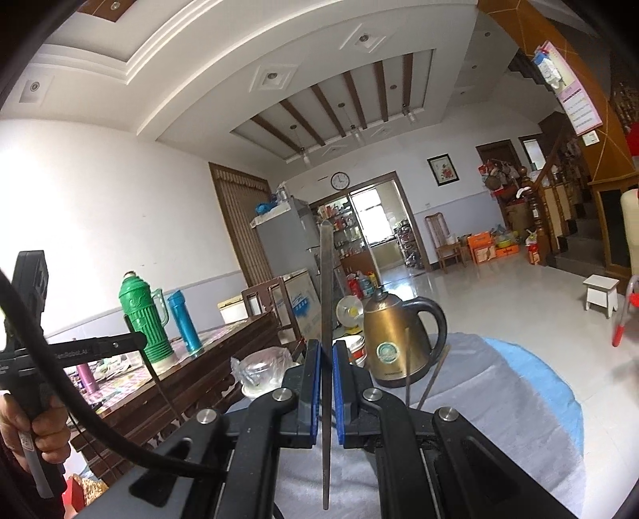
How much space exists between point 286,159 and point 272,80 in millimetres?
2110

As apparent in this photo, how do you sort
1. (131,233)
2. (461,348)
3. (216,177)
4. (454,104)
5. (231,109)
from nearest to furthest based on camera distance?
1. (461,348)
2. (131,233)
3. (231,109)
4. (216,177)
5. (454,104)

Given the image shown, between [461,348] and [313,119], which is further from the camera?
[313,119]

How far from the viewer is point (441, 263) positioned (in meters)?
4.076

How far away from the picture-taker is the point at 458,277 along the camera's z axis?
10.316 ft

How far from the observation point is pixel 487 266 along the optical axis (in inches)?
120.76

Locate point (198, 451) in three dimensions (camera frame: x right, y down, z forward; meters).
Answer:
(-0.034, 0.046, 0.049)

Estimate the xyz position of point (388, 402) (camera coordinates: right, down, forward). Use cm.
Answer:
(2.2, 4.2, 7.6)

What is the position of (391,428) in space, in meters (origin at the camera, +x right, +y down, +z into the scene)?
(0.021, 0.045, 0.064)

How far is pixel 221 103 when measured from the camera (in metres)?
1.788

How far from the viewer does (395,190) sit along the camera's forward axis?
14.389 ft

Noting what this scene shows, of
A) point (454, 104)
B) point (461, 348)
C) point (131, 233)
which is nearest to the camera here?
point (461, 348)

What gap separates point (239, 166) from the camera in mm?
3244

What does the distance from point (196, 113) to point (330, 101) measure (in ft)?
5.499

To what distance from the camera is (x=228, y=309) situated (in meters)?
1.948

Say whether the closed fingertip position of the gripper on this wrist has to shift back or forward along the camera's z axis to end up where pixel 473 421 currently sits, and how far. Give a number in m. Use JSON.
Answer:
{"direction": "forward", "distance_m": 0.183}

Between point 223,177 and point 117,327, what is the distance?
7.751 ft

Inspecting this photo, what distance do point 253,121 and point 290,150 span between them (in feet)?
4.056

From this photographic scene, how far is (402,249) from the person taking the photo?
4.659 meters

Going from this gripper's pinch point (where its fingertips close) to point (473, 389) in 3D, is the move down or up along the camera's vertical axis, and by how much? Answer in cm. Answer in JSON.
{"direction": "down", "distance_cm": 17.8}

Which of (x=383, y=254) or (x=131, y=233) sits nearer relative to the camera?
(x=131, y=233)

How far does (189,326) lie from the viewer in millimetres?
787

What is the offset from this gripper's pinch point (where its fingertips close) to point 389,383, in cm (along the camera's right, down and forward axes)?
(15.4, 20.1, 40.1)

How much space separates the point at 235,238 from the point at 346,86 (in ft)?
7.650

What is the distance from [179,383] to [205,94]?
7.616 ft

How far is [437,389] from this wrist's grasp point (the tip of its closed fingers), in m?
0.445
